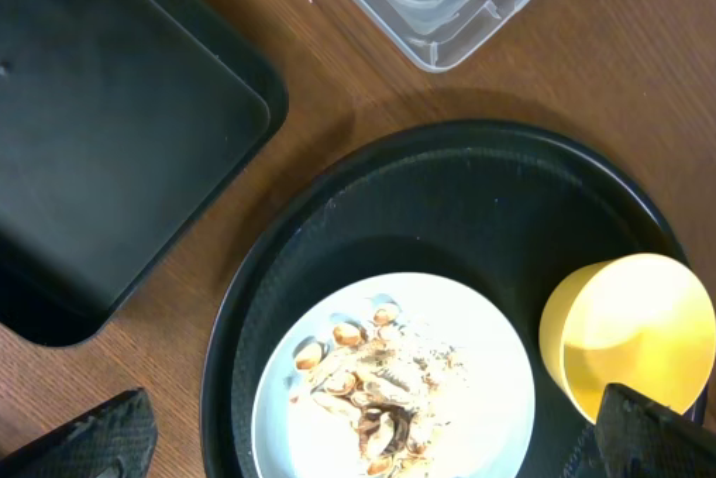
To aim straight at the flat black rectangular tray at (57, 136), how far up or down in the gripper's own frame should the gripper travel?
up: 0.7 inches
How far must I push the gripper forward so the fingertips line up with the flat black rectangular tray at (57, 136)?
7.3 inches
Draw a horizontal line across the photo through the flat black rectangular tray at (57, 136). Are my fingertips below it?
yes
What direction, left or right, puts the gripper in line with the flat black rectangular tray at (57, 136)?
left
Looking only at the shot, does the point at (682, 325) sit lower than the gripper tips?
no
